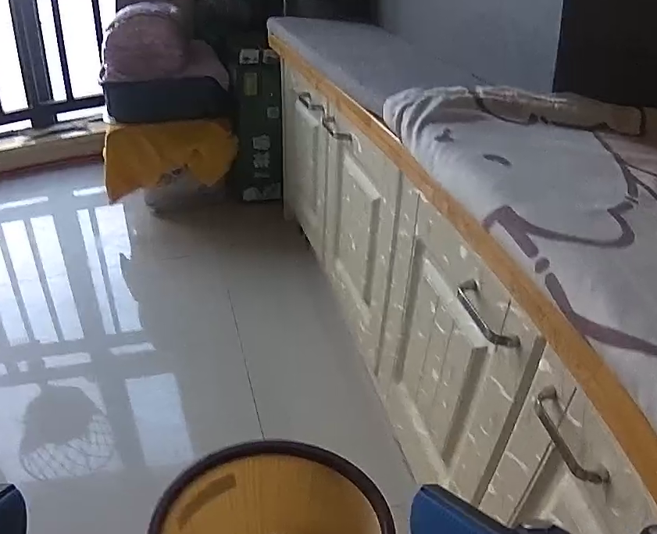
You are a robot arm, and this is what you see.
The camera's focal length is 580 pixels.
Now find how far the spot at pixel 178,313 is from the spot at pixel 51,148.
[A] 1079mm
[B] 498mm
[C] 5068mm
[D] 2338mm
[A]
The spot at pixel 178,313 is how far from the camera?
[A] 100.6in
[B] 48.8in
[B]
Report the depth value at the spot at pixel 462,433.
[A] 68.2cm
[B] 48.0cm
[A]
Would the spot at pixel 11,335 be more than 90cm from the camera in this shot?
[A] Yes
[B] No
[A]
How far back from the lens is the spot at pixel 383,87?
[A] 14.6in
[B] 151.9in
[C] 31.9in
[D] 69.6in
[C]
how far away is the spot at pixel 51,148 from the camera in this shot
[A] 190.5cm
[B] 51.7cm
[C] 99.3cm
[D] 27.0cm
[A]
